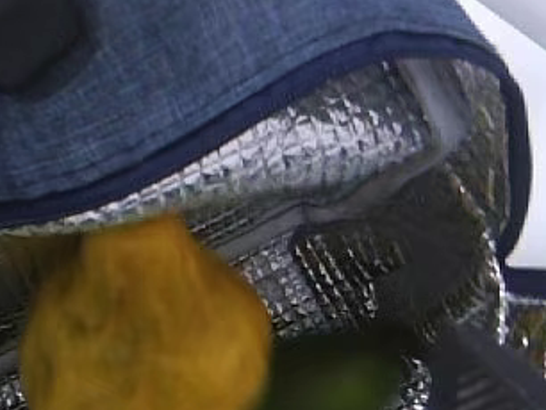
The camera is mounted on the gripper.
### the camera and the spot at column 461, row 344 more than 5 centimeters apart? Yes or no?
yes

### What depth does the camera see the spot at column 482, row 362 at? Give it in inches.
4.2 inches

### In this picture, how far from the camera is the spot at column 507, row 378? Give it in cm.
10.3 centimeters

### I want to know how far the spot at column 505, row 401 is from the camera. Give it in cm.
10.0 centimeters

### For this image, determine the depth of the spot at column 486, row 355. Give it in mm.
110 millimeters

